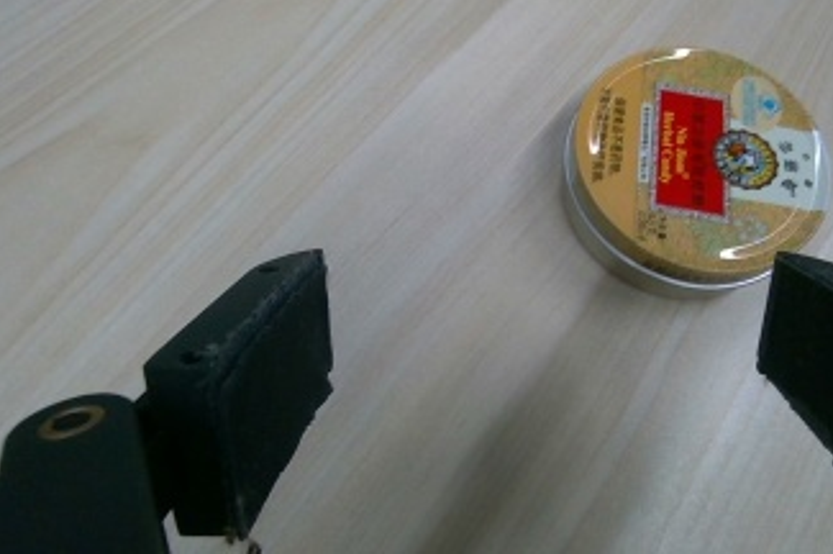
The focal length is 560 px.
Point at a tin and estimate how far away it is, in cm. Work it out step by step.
Location: (695, 167)
Edges: (565, 171), (829, 171)
Size in pixels = 829 - 565 = 264 px
Actual size: about 7.1 cm
Depth = focal length * actual size / size in pixels = 560 * 7.1 / 264 = 15.1 cm
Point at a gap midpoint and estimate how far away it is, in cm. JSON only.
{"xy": [583, 393], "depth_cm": 14.6}
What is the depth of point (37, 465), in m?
0.054
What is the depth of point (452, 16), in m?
0.191
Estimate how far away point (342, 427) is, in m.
0.139
